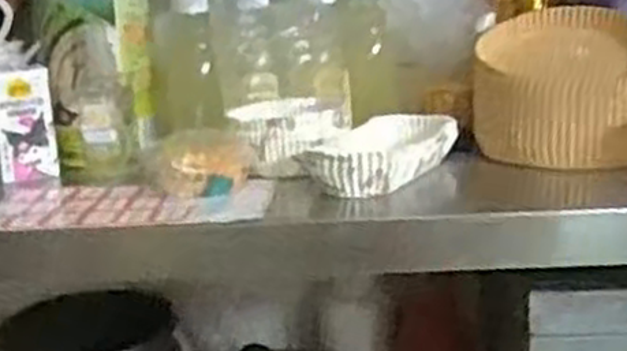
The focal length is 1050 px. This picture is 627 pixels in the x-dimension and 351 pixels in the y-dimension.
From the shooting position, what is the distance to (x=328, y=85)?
0.84 m

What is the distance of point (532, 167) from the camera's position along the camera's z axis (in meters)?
0.78

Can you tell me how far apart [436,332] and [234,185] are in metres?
0.23

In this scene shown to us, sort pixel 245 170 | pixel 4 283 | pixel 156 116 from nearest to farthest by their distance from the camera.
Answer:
pixel 245 170 < pixel 156 116 < pixel 4 283

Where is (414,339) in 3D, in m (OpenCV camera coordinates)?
(0.086, 0.140, 0.894)

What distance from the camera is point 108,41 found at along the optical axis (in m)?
0.84

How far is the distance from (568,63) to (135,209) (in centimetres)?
35.1

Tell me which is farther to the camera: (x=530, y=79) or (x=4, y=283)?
(x=4, y=283)

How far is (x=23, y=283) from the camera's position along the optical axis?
40.15 inches

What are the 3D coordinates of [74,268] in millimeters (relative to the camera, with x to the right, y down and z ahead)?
(-236, 92, 1026)

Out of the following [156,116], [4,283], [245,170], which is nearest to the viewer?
[245,170]

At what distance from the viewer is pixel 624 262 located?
2.387 ft

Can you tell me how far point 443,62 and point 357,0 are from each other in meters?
0.09

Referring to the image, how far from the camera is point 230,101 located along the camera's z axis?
83.5cm

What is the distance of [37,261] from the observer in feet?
3.35

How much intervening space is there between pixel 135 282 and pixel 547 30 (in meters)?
0.46

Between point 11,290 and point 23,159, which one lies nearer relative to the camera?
point 23,159

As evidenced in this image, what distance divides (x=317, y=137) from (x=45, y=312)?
31.3 cm

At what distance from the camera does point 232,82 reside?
839 mm

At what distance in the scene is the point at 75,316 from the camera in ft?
3.04

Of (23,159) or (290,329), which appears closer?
(23,159)

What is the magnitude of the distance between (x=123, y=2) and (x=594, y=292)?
0.42 metres

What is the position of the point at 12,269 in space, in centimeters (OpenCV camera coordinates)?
(-29.4, 9.2, 101.5)
